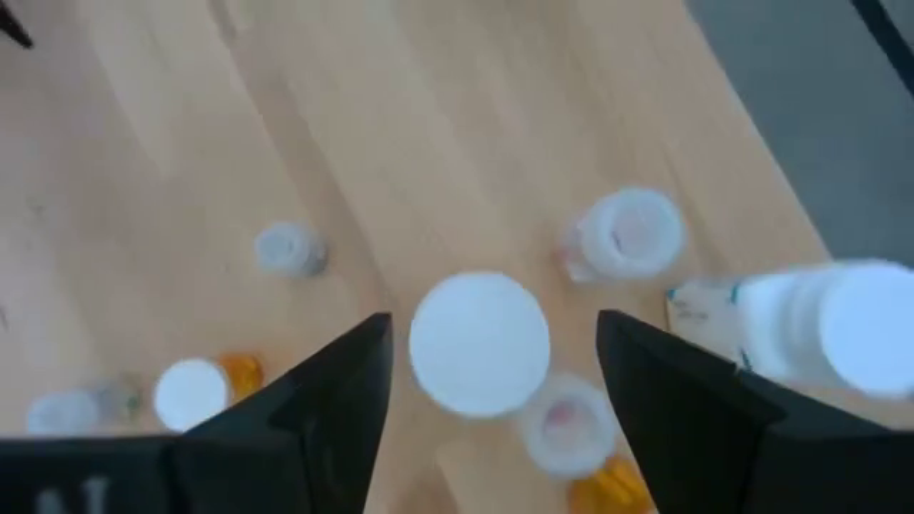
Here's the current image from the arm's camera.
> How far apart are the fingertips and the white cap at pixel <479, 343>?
20 mm
